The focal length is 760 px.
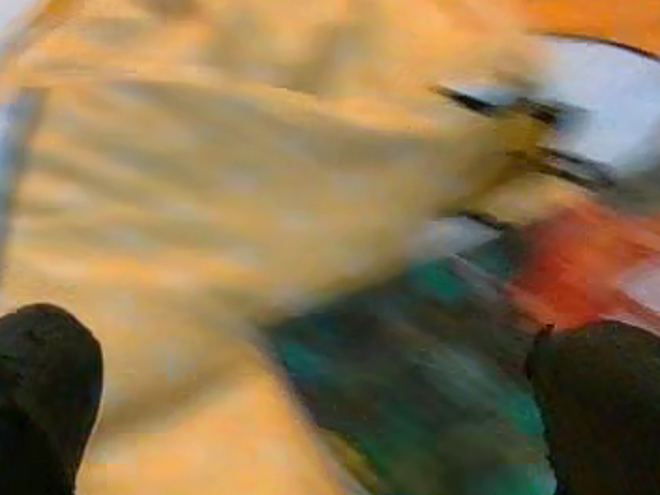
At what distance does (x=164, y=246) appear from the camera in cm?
28.5

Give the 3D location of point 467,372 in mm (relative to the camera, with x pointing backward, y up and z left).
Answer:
(-261, -42, -46)

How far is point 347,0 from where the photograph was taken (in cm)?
37.9

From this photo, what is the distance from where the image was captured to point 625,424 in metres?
0.082

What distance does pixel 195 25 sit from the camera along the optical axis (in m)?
0.340

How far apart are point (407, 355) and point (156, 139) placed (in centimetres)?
12.9

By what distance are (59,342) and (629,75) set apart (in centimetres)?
37.6

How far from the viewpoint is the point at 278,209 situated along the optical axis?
302 mm

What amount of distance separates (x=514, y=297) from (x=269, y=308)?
91mm

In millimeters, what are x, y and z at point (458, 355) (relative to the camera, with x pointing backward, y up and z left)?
(-267, -38, -44)

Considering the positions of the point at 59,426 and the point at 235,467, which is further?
the point at 235,467

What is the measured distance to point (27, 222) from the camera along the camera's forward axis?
0.281 metres

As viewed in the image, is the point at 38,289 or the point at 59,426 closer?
the point at 59,426

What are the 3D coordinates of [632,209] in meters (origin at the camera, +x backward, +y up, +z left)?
(-0.322, 0.015, -0.122)

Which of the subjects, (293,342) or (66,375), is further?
(293,342)

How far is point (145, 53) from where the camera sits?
13.01 inches

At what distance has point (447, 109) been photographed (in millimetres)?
330

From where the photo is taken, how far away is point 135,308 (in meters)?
0.271

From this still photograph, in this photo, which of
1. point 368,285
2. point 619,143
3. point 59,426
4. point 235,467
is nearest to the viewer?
point 59,426

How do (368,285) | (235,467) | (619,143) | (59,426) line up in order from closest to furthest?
(59,426)
(235,467)
(368,285)
(619,143)

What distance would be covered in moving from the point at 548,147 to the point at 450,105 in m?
0.060

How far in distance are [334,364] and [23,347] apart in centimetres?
19.0

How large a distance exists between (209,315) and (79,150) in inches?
3.32
